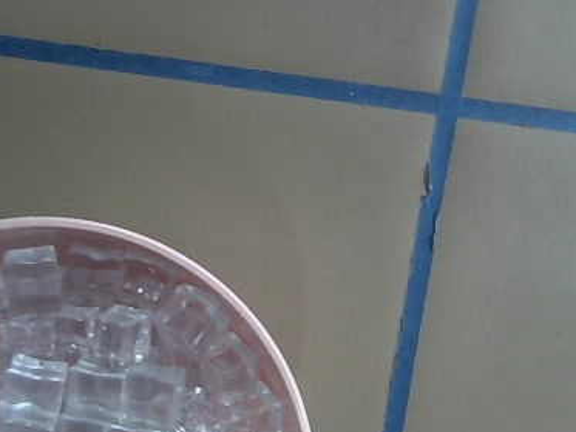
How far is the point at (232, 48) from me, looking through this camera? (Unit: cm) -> 34.9 centimeters
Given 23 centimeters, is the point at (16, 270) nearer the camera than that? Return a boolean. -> False
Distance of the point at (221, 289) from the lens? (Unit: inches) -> 10.2 inches
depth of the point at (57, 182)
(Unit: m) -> 0.350 meters
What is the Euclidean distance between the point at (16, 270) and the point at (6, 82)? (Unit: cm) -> 10.3 centimeters
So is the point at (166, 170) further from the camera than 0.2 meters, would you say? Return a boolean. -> True
